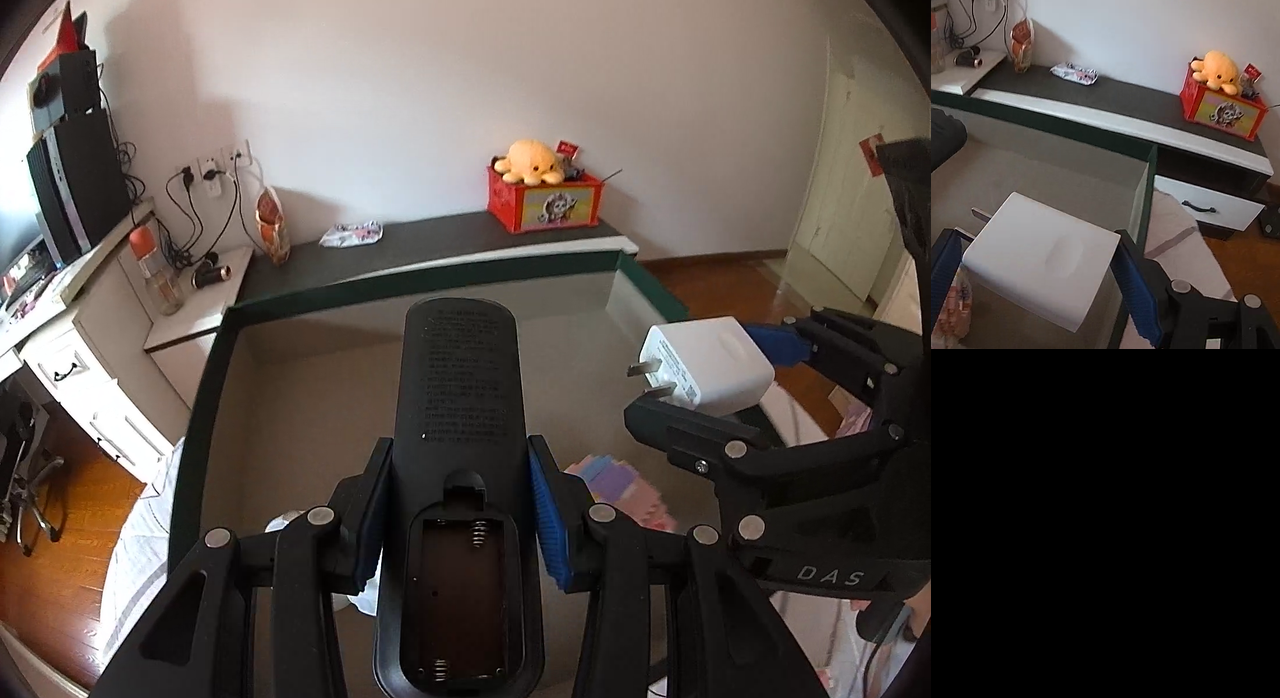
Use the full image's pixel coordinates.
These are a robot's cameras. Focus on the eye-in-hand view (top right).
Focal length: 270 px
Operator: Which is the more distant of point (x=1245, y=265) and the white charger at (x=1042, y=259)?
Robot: Point (x=1245, y=265)
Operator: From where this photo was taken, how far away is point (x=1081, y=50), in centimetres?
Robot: About 106.8 cm
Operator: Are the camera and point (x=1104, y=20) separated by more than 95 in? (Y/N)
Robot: N
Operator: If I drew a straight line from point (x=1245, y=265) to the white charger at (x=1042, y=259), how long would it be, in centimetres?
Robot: About 127.2 cm
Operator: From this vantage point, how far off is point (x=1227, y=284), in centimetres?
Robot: About 20.3 cm
